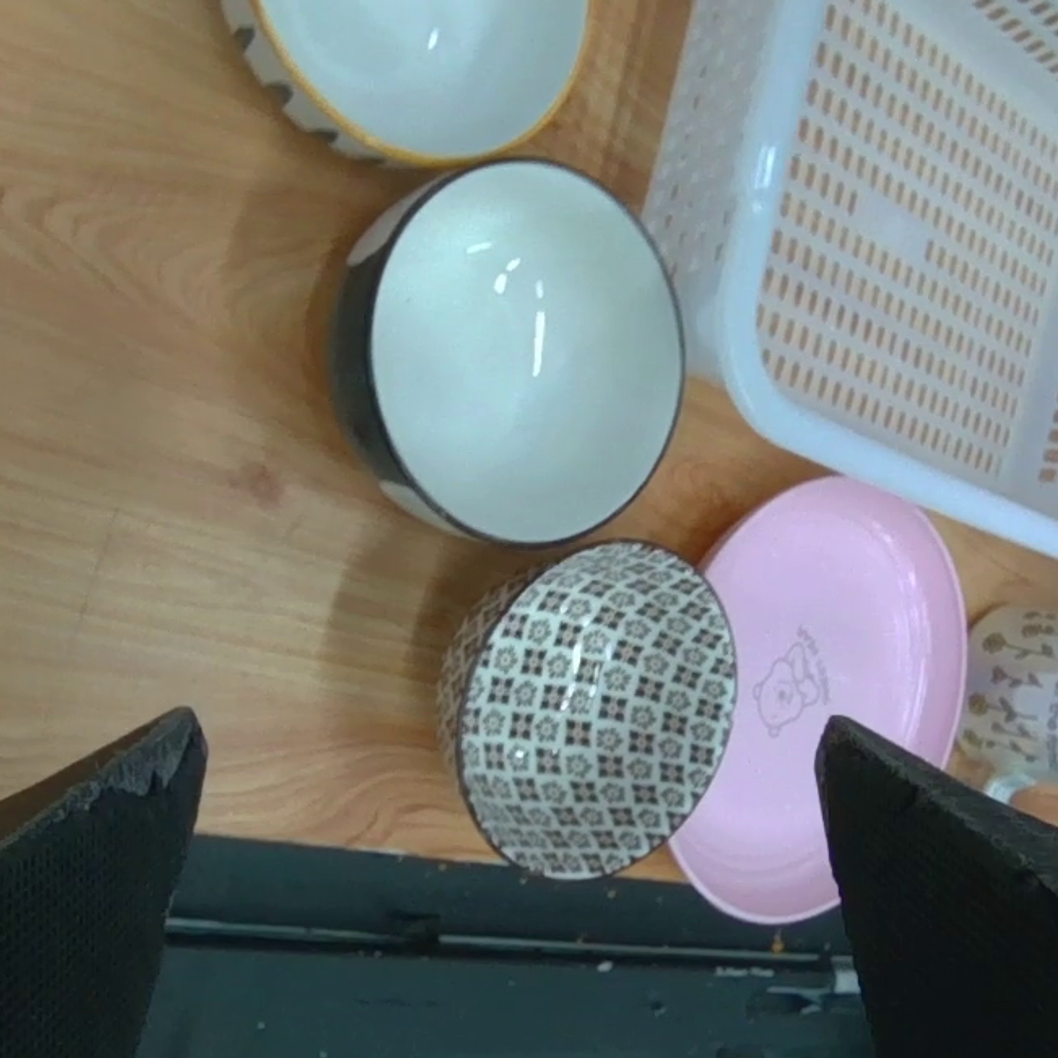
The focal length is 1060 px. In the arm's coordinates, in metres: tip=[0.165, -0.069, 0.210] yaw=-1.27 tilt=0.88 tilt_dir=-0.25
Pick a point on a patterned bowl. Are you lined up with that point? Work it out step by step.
Patterned bowl: at (589, 672)
Spot straight below the gripper: (144, 563)
Offset right in the picture ≈ 0.128 m
Offset up in the picture ≈ -0.037 m
Picture right, in the arm's axes = (cos(yaw), sin(yaw)) = (cos(-1.27), sin(-1.27)) = (0.296, -0.955)
Picture up, in the arm's axes = (-sin(yaw), cos(yaw)) = (0.955, 0.296)
Move = offset right × picture right + offset up × picture up = 0.128 × (0.296, -0.955) + (-0.037) × (0.955, 0.296) = (0.003, -0.133) m
New position = tip + move = (0.165, -0.069) + (0.003, -0.133) = (0.168, -0.202) m
Length of the move = √(0.003² + (-0.133)²) = 0.133 m
Lined up (within 0.02 m)? 0.133 ≥ 0.02, so no
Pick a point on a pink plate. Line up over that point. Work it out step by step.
Pink plate: at (828, 571)
Spot straight below the gripper: (144, 563)
Offset right in the picture ≈ 0.303 m
Offset up in the picture ≈ -0.021 m
Picture right, in the arm's axes = (cos(yaw), sin(yaw)) = (cos(-1.27), sin(-1.27)) = (0.296, -0.955)
Picture up, in the arm's axes = (-sin(yaw), cos(yaw)) = (0.955, 0.296)
Move = offset right × picture right + offset up × picture up = 0.303 × (0.296, -0.955) + (-0.021) × (0.955, 0.296) = (0.070, -0.296) m
New position = tip + move = (0.165, -0.069) + (0.070, -0.296) = (0.235, -0.365) m
Length of the move = √(0.070² + (-0.296)²) = 0.304 m
Already lined up (within 0.02 m)? 0.304 ≥ 0.02, so no
